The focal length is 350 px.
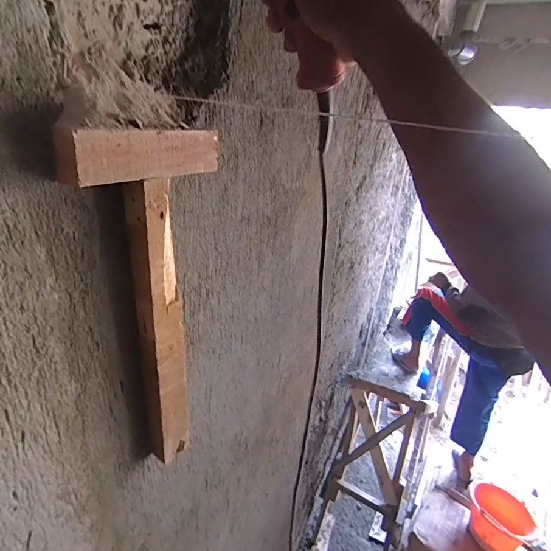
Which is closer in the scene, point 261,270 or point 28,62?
point 28,62

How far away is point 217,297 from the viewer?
70.0 centimetres

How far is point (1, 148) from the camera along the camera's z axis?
0.326 meters

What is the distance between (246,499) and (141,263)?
1042 millimetres

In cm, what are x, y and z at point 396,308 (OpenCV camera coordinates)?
(93.4, 25.2, 273.1)

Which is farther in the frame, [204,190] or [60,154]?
[204,190]

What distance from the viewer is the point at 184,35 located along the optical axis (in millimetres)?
504

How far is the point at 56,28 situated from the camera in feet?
1.165

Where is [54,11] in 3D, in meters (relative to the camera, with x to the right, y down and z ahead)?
(-0.220, -0.263, 0.352)

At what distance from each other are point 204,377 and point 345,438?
1814 millimetres

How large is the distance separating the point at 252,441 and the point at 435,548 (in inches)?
49.86

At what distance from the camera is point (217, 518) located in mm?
1006

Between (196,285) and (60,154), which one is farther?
(196,285)

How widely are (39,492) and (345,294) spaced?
4.123ft

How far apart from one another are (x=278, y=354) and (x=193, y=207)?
0.630 metres

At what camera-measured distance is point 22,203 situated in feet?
1.158

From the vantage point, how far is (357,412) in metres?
2.040

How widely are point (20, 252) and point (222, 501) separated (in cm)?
92.2

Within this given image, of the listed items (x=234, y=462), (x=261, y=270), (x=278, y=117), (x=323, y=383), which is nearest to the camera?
(x=278, y=117)

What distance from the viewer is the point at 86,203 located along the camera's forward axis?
1.341 ft

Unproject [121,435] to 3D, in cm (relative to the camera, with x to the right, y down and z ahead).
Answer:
(-24.9, 26.0, 57.4)

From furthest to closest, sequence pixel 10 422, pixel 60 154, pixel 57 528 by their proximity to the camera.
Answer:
pixel 57 528, pixel 10 422, pixel 60 154

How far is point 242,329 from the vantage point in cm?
83.1
